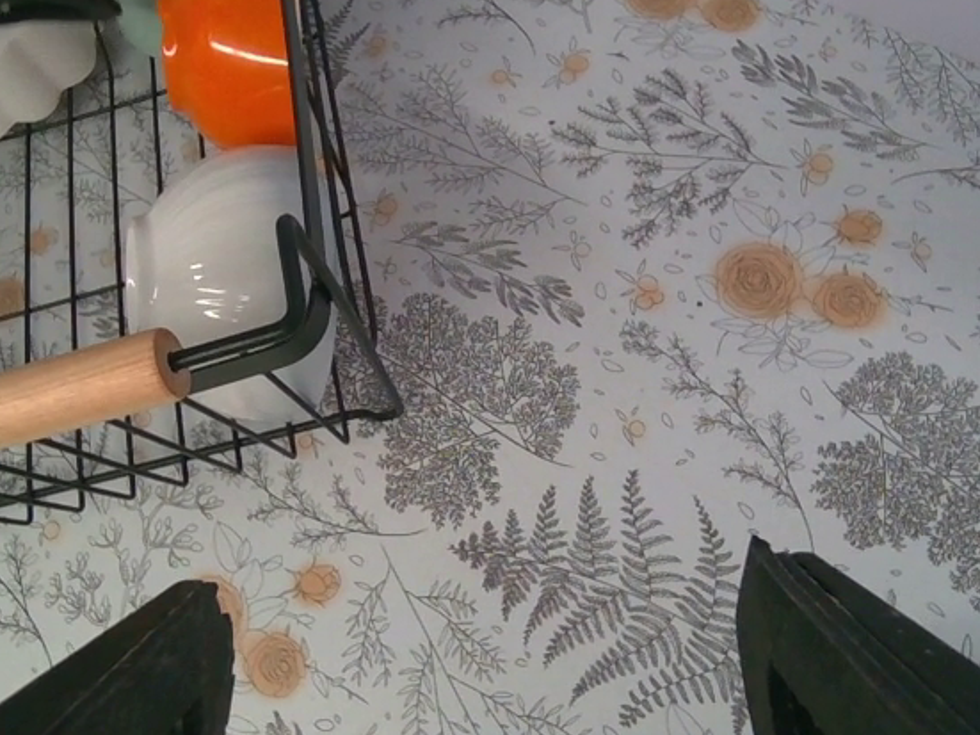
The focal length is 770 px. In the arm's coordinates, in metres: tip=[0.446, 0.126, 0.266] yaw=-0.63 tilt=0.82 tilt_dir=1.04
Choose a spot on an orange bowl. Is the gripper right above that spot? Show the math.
Orange bowl: at (217, 0)
Where the gripper would land: (549, 640)
Error right in the image ≈ -0.128 m
Error up in the image ≈ 0.253 m
Image right, in the arm's axes = (cos(yaw), sin(yaw)) = (cos(-0.63), sin(-0.63)) = (0.808, -0.589)
Image up, in the arm's axes = (-sin(yaw), cos(yaw)) = (0.589, 0.808)
Move = error right · image right + error up · image up = -0.128 · (0.808, -0.589) + 0.253 · (0.589, 0.808) = (0.046, 0.280) m
Target = tip + move = (0.446, 0.126) + (0.046, 0.280) = (0.492, 0.406) m
Distance to move = √(0.046² + 0.280²) = 0.284 m
Lined up (within 0.02 m)? 0.284 ≥ 0.02, so no
